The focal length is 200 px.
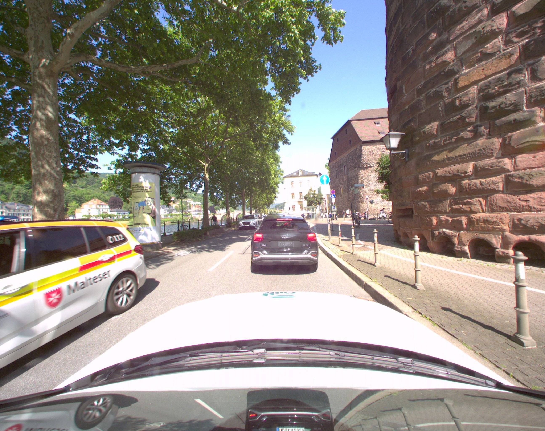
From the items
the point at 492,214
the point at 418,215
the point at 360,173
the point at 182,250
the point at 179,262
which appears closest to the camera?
the point at 492,214

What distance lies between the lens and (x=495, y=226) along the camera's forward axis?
15.0ft

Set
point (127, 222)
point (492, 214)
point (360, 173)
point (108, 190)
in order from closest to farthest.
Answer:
point (127, 222) → point (492, 214) → point (108, 190) → point (360, 173)

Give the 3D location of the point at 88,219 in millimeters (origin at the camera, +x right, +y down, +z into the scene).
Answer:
(-2946, 83, 3198)

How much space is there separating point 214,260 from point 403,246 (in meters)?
6.48

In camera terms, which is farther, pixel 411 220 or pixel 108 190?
pixel 108 190

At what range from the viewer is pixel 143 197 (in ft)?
32.6

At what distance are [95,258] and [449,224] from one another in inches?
301

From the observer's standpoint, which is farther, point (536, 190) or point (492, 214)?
point (492, 214)

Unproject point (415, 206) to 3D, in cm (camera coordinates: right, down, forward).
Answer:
(432, -23, 633)

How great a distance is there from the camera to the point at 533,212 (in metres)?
4.17

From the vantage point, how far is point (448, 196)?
5.37 metres

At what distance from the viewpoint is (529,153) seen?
4.18 metres

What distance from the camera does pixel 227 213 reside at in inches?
1086

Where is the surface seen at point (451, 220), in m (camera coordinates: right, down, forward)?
(4.59, 0.17, 5.33)

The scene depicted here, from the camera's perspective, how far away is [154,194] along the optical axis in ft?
33.8

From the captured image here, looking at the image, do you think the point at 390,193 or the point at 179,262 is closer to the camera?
the point at 179,262

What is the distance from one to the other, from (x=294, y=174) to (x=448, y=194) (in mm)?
65624

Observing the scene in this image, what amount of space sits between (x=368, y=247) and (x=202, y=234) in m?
12.2

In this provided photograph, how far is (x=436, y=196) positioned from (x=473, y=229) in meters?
1.14

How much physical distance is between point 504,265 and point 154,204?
496 inches

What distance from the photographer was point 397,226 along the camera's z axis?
758 centimetres

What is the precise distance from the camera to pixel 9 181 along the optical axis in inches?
434
